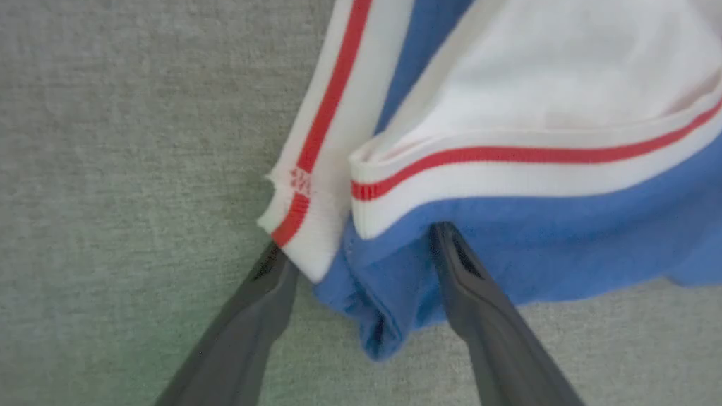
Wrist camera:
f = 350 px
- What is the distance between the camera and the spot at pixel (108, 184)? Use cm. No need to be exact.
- 8 centimetres, roughly.
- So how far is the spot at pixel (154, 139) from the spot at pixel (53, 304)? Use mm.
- It's about 50 millimetres.
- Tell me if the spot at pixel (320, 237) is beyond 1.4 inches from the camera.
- Yes
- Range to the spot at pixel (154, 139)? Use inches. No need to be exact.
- Somewhere near 3 inches.
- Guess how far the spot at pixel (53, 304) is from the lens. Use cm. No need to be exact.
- Its depth is about 8 centimetres.
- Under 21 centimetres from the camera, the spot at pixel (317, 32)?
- Yes
